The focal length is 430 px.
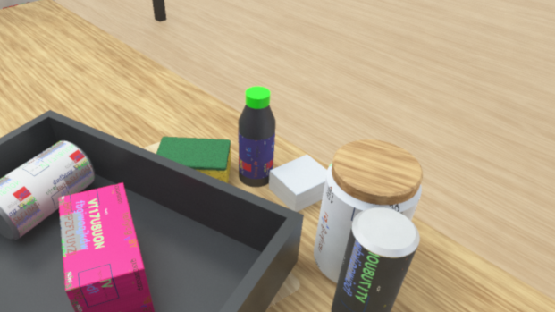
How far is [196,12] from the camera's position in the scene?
2785mm

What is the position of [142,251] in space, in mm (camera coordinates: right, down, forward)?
(-155, 109, 473)

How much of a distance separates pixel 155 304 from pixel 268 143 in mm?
231

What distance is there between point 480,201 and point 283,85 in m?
1.01

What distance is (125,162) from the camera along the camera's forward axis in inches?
20.44

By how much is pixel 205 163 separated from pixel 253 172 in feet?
0.21

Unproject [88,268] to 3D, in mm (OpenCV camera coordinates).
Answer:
(-167, 99, 361)

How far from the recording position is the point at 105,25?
101.25 inches

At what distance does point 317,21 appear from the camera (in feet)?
8.98

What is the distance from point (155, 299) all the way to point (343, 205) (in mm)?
215

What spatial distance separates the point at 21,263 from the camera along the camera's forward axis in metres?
0.45

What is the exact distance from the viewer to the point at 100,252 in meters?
0.38

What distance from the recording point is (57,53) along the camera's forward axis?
0.86m

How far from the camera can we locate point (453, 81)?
2.19 meters

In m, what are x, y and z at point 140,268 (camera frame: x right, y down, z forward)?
(-0.121, 0.099, 0.365)

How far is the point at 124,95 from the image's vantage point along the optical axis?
745 millimetres
